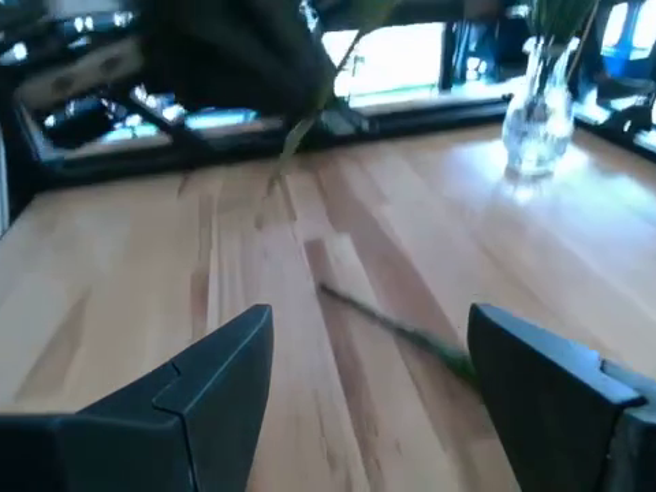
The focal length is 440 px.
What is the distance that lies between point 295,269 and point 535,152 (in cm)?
31.3

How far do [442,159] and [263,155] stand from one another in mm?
242

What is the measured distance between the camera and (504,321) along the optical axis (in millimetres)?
92

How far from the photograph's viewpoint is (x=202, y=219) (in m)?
0.482

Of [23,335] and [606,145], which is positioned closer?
[23,335]

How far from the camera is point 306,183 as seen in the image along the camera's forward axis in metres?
0.534

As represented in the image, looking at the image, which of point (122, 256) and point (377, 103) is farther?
point (377, 103)

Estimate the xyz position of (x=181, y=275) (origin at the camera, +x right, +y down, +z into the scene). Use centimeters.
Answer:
(-13.0, 2.6, 39.6)

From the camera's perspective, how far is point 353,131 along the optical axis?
0.631m

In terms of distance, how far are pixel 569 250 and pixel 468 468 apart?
0.232m

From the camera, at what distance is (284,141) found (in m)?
0.617

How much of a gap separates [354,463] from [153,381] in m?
0.199

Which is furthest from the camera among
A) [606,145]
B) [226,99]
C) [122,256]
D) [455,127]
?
[455,127]

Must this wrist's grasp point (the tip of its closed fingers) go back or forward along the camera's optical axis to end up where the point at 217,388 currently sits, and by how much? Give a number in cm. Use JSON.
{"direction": "back", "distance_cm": 4.0}

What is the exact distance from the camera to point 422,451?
23.9cm

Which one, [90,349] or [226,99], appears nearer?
[226,99]

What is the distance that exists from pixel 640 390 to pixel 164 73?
0.633 ft

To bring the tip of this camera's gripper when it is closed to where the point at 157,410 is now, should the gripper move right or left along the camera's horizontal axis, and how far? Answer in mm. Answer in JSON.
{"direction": "left", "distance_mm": 35}

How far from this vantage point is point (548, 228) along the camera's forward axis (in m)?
0.411

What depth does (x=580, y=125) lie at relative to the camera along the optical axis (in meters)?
0.617

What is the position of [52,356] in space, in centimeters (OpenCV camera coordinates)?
(-20.0, 8.0, 32.3)

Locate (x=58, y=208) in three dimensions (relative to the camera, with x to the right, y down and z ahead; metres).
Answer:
(-0.325, -0.045, 0.537)

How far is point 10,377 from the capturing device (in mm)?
309

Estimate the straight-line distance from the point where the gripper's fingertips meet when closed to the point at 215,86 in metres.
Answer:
0.132

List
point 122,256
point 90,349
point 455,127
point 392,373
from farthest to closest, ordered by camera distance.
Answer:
1. point 455,127
2. point 122,256
3. point 90,349
4. point 392,373

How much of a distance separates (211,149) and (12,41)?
1.463 ft

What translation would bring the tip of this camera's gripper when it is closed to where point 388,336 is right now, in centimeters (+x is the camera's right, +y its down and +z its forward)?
(3.0, 4.5, 20.3)
